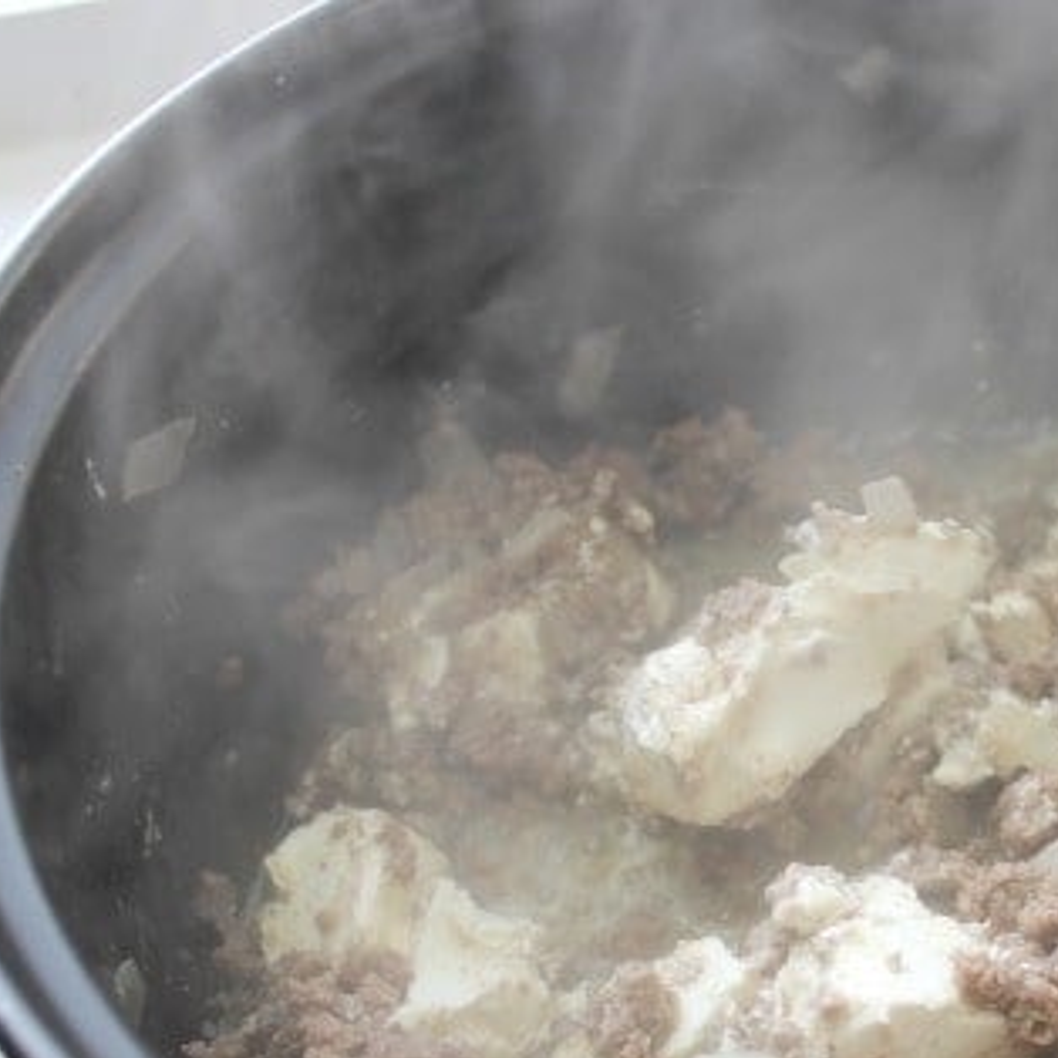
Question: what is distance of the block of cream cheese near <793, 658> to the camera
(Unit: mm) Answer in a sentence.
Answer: The block of cream cheese near <793, 658> is at a depth of 399 mm.

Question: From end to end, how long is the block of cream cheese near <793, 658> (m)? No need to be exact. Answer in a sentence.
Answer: The object referred to as the block of cream cheese near <793, 658> is roughly 0.05 m long.

